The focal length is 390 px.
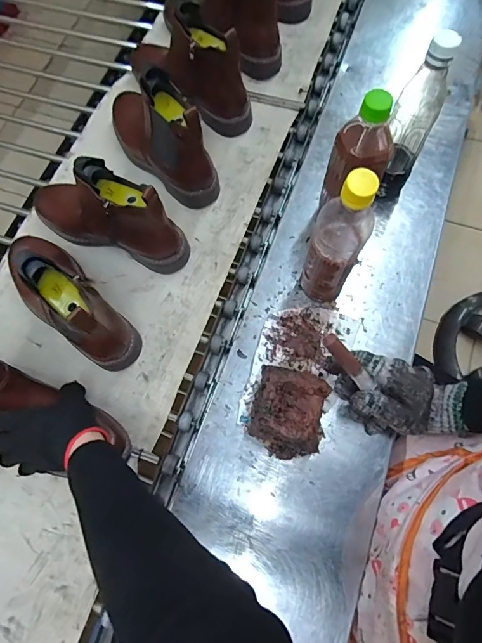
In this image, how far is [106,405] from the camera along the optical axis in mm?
537

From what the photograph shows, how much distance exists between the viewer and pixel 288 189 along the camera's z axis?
64.6 cm

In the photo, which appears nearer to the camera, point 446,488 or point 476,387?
point 446,488

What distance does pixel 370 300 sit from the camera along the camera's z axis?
54.0 centimetres

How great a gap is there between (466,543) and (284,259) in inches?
15.16

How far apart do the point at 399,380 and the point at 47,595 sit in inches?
18.85

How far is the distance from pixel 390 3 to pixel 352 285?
0.59 metres

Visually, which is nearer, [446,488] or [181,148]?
[446,488]

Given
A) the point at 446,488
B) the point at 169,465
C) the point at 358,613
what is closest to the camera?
the point at 446,488

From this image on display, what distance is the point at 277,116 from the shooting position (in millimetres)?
691

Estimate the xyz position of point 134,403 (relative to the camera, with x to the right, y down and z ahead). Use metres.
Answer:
(-0.146, 0.112, 0.537)

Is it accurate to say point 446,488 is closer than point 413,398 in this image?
Yes

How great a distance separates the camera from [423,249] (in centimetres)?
55.9

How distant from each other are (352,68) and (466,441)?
0.63 m

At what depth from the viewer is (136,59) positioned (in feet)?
2.36

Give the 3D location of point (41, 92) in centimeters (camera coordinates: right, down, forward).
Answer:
(-38.2, -43.9, 75.1)

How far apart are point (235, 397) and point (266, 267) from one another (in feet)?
0.62

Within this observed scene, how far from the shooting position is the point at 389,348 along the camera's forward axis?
516 mm

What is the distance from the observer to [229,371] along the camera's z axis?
515 mm

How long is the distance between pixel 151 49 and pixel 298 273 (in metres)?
0.50

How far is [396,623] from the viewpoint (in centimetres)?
34.0

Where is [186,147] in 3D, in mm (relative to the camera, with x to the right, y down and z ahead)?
(-74, -236, 532)

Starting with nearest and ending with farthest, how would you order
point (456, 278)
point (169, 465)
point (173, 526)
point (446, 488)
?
point (173, 526)
point (446, 488)
point (169, 465)
point (456, 278)
